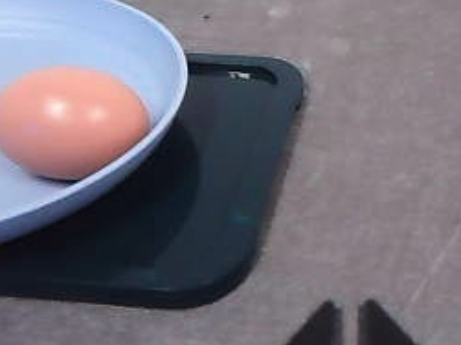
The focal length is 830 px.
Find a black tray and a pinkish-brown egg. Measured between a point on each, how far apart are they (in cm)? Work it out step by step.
Black tray: at (169, 239), depth ~ 30.3 cm
Pinkish-brown egg: at (63, 123), depth ~ 30.3 cm
Gap in the image plane ~ 5.7 cm
Depth gap = 30.3 - 30.3 = 0.0 cm
Straight-line distance = sqrt(gap in the image plane**2 + depth gap**2) = sqrt(5.7**2 + 0.0**2) = 5.7 cm
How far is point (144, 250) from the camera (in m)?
0.298
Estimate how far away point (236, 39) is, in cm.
44.4
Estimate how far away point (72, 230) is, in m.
0.306
